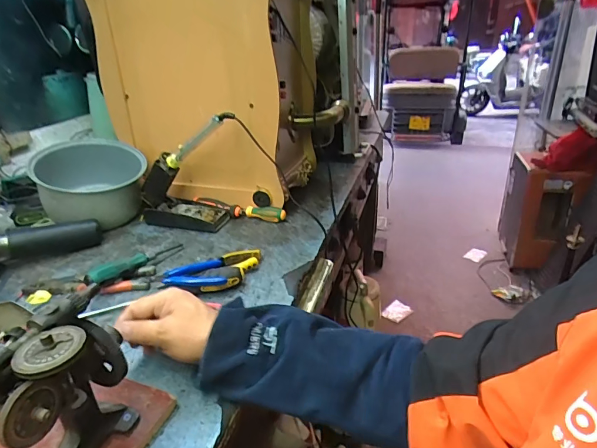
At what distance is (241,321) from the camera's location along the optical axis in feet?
1.446

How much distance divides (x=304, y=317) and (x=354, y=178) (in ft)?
2.149

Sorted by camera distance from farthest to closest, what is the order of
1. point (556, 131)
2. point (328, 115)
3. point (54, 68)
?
point (556, 131) → point (54, 68) → point (328, 115)

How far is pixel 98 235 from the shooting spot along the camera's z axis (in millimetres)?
779

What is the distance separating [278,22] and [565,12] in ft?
7.262

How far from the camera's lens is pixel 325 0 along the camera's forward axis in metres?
1.215

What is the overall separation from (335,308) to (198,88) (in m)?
1.039

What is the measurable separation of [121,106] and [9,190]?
34.9 centimetres

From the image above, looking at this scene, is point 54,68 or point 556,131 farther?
point 556,131

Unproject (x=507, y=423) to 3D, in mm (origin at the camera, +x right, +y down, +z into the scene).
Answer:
(167, 158, 328)

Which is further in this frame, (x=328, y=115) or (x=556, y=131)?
(x=556, y=131)

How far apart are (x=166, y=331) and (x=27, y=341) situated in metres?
0.154

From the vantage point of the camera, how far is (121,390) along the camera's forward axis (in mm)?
452

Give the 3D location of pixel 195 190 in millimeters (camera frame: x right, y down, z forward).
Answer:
(-224, -73, 899)

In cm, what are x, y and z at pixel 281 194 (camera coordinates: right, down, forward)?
(-3.5, -5.9, 83.5)

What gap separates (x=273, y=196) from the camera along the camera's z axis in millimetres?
849

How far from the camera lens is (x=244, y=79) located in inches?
29.71

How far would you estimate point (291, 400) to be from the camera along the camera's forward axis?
0.416 metres

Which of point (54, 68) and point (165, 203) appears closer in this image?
point (165, 203)

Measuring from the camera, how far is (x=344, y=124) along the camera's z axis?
1129mm

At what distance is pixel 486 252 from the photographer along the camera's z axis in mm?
2263

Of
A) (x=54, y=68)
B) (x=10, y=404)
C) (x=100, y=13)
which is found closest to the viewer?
(x=10, y=404)

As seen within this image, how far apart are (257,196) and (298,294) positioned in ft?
0.971
